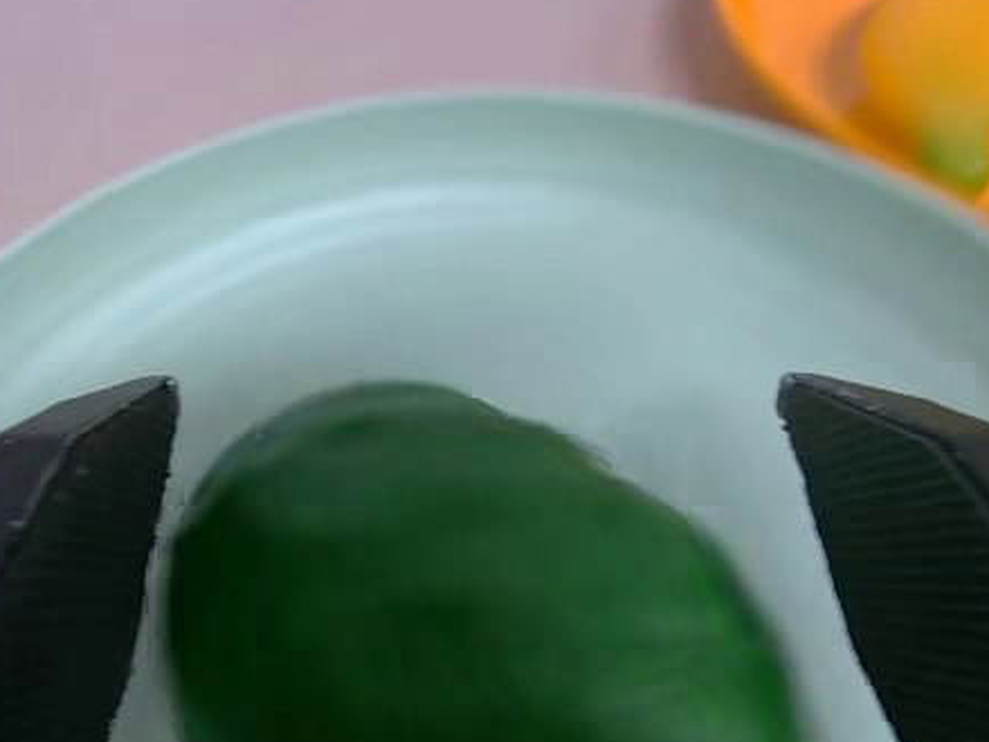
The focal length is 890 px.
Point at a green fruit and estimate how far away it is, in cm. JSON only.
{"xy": [479, 650], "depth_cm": 7.5}
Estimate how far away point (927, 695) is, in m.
0.073
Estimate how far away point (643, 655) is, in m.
0.076
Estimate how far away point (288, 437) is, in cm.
9.4
